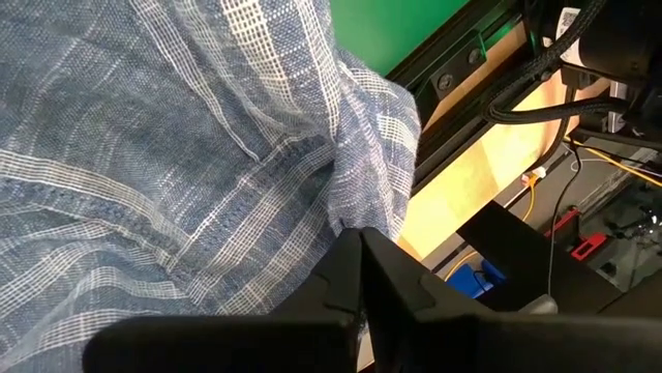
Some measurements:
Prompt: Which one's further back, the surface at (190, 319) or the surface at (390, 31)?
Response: the surface at (390, 31)

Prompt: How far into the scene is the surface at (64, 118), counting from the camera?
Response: 11.0 centimetres

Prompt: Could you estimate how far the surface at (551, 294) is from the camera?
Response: 37.7 centimetres

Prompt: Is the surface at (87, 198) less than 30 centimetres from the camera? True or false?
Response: true

